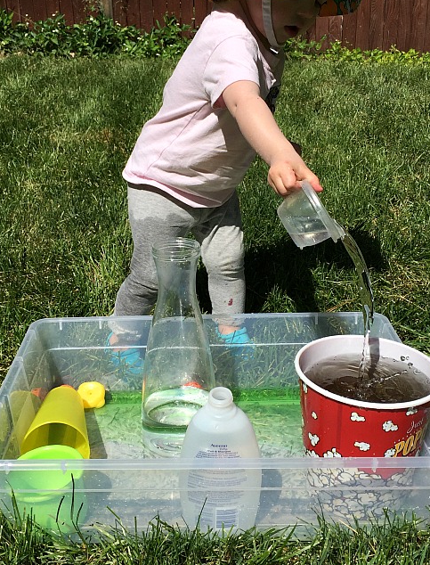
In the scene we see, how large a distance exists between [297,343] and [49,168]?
1.63m

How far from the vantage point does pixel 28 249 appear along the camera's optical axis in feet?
8.08

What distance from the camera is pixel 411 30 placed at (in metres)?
5.97

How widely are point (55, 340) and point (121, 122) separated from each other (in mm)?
2012

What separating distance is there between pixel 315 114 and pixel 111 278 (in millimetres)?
2067

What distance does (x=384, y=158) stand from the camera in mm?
3250

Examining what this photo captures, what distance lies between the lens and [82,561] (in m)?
1.34

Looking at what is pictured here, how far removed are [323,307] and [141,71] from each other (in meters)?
3.04

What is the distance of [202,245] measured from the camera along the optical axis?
217cm

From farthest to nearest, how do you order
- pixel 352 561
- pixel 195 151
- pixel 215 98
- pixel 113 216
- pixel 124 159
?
1. pixel 124 159
2. pixel 113 216
3. pixel 195 151
4. pixel 215 98
5. pixel 352 561

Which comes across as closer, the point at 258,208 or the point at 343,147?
the point at 258,208

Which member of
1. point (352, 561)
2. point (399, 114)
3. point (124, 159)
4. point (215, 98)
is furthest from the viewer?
point (399, 114)

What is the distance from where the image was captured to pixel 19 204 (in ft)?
9.12

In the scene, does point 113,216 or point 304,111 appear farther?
point 304,111

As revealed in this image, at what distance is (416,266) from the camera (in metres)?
2.41

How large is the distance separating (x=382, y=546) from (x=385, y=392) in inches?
12.2

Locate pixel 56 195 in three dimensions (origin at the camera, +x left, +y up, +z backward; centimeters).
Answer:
(66, 36, -288)

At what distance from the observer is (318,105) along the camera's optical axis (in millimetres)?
4141

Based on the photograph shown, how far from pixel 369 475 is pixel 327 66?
4361 mm

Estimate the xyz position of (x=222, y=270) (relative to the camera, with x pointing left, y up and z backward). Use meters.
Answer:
(-0.02, 0.04, -2.15)

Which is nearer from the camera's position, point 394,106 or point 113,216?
point 113,216

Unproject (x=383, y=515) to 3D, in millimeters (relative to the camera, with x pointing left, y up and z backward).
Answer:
(-335, -463, -1419)

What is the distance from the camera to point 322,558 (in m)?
1.31
